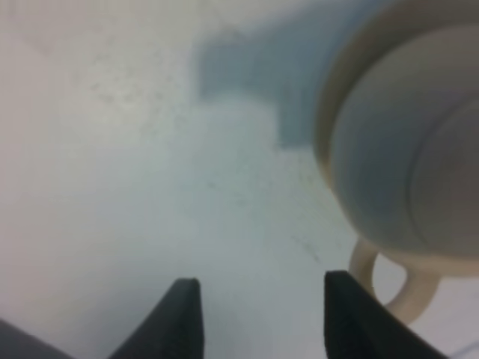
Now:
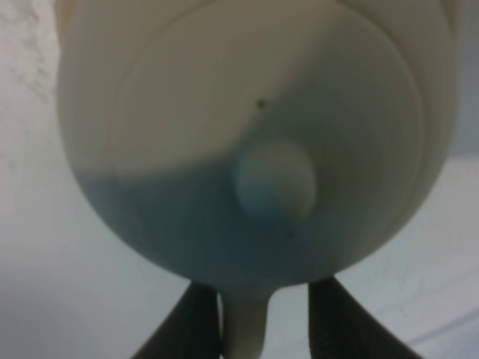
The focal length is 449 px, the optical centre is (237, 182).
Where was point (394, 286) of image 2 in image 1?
out of view
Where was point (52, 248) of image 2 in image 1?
[251, 266]
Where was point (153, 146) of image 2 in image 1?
[435, 177]
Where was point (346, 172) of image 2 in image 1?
out of view
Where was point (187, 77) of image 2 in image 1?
[464, 136]
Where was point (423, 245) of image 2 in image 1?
out of view
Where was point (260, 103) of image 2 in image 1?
out of view
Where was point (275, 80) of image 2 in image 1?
out of view
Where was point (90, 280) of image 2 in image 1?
[273, 295]
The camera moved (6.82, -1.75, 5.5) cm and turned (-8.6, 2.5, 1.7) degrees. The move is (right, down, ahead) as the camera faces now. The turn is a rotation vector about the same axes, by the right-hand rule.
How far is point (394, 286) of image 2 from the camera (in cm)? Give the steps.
Match in image 1: out of view, so can't triangulate
Estimated depth ≈ 18.9 cm
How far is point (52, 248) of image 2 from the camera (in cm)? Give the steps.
Match in image 1: (251, 266)
Lens distortion: small
Without the rotation = (251, 266) rotated by (8.6, -2.5, -1.7) degrees = (233, 197)
Disparity in x = 233 - 52 = 181 px
Pixels from centre = 233 - 237 = -4 px
Depth = (focal length · move right - pixels from centre · move ahead) / disparity = (449 · 6.82 - (-4) · 5.5) / 181 = (3062.18 - (-22)) / 181 = 3084.18 / 181 = 17.0 cm
